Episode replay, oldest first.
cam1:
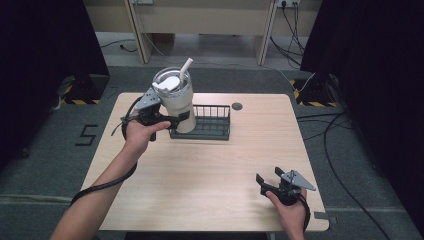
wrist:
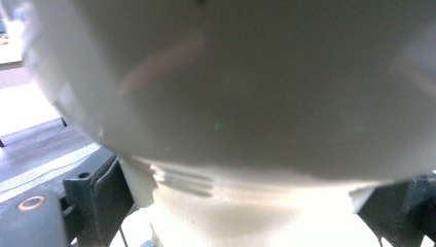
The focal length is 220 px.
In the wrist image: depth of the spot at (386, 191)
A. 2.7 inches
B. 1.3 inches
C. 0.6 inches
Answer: A. 2.7 inches
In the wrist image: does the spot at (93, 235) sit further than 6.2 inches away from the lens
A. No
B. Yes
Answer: A. No
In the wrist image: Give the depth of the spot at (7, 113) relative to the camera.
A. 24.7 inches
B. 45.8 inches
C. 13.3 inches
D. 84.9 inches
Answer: B. 45.8 inches
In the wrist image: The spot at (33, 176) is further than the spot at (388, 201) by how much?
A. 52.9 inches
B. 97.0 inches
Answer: A. 52.9 inches
